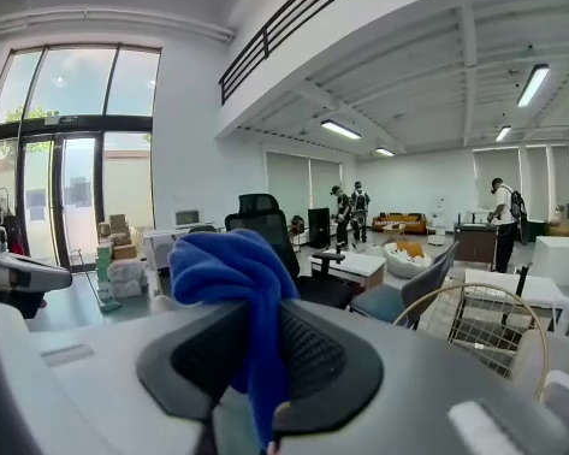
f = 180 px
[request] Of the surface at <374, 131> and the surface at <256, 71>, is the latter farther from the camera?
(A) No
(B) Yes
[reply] (A)
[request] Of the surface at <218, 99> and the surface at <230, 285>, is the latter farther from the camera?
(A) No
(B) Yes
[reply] (A)
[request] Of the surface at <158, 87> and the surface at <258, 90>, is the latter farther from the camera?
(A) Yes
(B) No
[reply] (B)
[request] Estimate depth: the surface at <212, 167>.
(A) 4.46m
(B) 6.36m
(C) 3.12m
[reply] (C)
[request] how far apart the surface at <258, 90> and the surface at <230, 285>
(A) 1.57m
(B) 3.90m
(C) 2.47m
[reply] (C)
